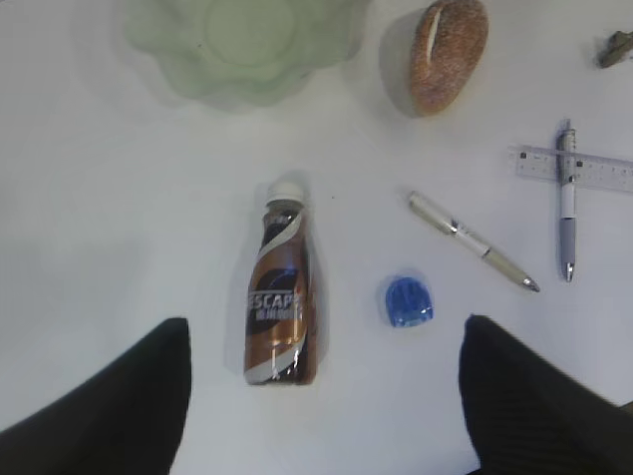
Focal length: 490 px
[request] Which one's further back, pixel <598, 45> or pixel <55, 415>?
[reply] pixel <598, 45>
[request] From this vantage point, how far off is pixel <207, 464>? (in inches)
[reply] 16.3 inches
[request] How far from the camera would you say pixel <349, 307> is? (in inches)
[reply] 17.0 inches
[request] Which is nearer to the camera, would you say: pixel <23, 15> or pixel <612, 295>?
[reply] pixel <612, 295>
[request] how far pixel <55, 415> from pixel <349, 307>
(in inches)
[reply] 14.3 inches
